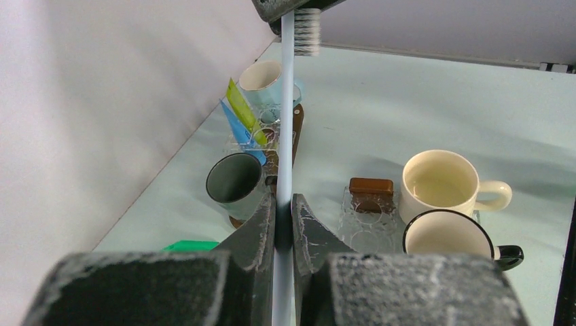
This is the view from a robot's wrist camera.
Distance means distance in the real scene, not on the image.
### Between the spot at pixel column 394, row 77 and the spot at pixel column 329, row 76, what's the distance?
about 14.6 cm

### Depth to the spot at pixel column 329, row 76, please.
about 68.7 cm

### From the camera's point of view, which is nearer: the spot at pixel column 13, row 170 or the spot at pixel column 394, row 77?
the spot at pixel column 13, row 170

### Which is closer to the camera if you compare the spot at pixel column 102, row 163 and the spot at pixel column 559, row 281?
the spot at pixel column 559, row 281

### What's the distance from my viewpoint to the spot at pixel column 206, row 131?
about 70.5 cm

### The spot at pixel column 397, row 237 is how far from the camera?
about 42.8 cm

